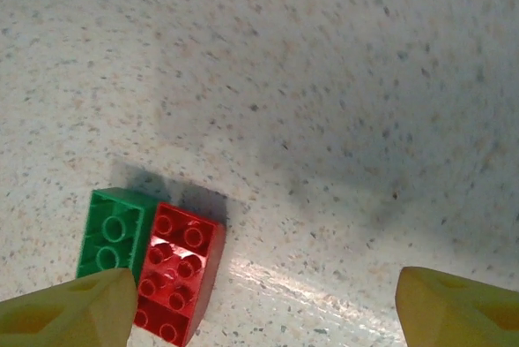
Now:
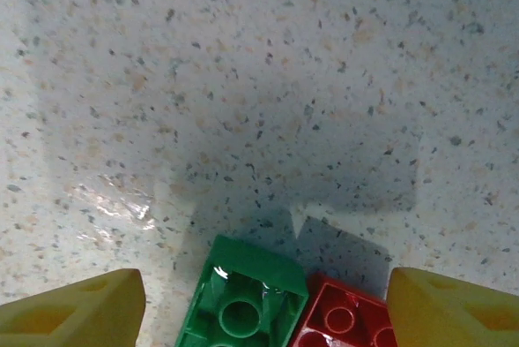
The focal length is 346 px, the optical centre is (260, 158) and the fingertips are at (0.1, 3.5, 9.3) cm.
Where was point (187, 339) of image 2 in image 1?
[87, 242]
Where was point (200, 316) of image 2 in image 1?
[93, 228]
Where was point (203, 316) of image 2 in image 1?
[94, 229]
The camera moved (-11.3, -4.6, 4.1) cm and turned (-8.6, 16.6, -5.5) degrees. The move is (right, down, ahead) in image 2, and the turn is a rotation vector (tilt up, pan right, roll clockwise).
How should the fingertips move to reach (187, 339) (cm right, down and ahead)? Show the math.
Match in image 1: (87, 242)
Lens distortion: small
Without the rotation = (87, 242) rotated by (8.6, -16.6, 5.5) degrees = (-64, 175)
Parallax in x = -64 - 187 = -251 px
Pixels from centre = -64 - 260 = -324 px
Depth = (focal length × move right - pixels from centre × move ahead) / parallax = (346 × (-11.3) - (-324) × 4.1) / (-251) = (-3909.8 - (-1328.4)) / (-251) = -2581.4 / (-251) = 10.3 cm
Right of the camera = (x - centre x) × depth / focal length = (187 - 260) × 10.3 / 346 = -2.2 cm
Down from the camera = (y - centre y) × depth / focal length = (339 - 158) × 10.3 / 346 = 5.4 cm
Offset = (right, down, depth) - fingertips = (-2.2, 5.4, 10.3) - (0.1, 3.5, 9.3) = (-2.3, 1.9, 1.0) cm
If I closed now, would that point be between the fingertips? no
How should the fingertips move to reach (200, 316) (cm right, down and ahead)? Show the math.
Match in image 1: (93, 228)
Lens distortion: small
Without the rotation = (93, 228) rotated by (8.6, -16.6, 5.5) degrees = (-56, 159)
Parallax in x = -56 - 200 = -256 px
Pixels from centre = -56 - 260 = -316 px
Depth = (focal length × move right - pixels from centre × move ahead) / parallax = (346 × (-11.3) - (-316) × 4.1) / (-256) = (-3909.8 - (-1295.6)) / (-256) = -2614.2 / (-256) = 10.2 cm
Right of the camera = (x - centre x) × depth / focal length = (200 - 260) × 10.2 / 346 = -1.8 cm
Down from the camera = (y - centre y) × depth / focal length = (316 - 158) × 10.2 / 346 = 4.7 cm
Offset = (right, down, depth) - fingertips = (-1.8, 4.7, 10.2) - (0.1, 3.5, 9.3) = (-1.9, 1.2, 0.9) cm
If I closed now, would that point be between the fingertips? maybe
